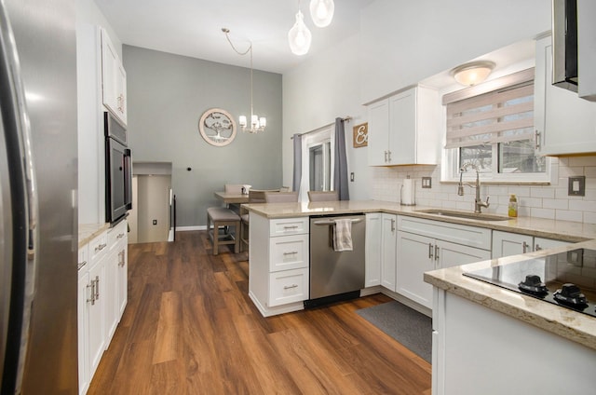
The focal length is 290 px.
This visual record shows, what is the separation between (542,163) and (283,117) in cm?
529

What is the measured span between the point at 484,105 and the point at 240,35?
3.88 m

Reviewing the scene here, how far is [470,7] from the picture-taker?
2232 mm

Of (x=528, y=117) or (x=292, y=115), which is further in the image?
(x=292, y=115)

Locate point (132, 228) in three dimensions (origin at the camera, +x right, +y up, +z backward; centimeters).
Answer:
(-298, -56, -519)

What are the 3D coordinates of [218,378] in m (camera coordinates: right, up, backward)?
(-0.45, -1.03, -1.64)

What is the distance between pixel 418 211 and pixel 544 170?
94 centimetres

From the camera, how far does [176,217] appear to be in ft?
19.4

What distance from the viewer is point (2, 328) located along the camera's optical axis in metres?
0.40

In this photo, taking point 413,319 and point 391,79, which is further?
point 391,79

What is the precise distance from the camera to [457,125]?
278 cm

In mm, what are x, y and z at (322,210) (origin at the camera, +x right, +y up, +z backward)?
(217, -111, -2539)

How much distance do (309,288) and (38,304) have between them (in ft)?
6.93

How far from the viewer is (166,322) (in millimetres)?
2268

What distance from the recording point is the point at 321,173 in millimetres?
5422

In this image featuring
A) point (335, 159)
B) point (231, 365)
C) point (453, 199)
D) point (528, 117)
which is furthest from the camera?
point (335, 159)

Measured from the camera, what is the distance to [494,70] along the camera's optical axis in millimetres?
2400

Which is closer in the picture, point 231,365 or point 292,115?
point 231,365

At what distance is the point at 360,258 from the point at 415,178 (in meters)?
1.18

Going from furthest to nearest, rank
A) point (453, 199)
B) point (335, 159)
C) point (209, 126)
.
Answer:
point (209, 126) > point (335, 159) > point (453, 199)

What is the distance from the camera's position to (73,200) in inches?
26.5

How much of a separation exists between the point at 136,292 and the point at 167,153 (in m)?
3.62

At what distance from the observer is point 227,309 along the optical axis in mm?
2498
